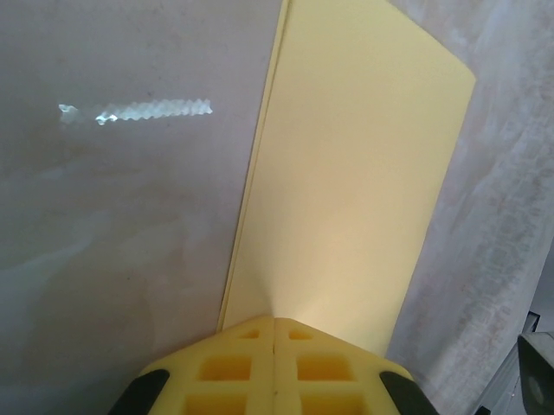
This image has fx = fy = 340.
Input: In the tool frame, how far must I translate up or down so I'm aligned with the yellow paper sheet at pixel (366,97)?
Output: Up: 0.059 metres.
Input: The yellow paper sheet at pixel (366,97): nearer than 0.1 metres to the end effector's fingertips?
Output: Yes.
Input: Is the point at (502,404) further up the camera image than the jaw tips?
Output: No.
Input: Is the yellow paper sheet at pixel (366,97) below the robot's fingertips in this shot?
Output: No.
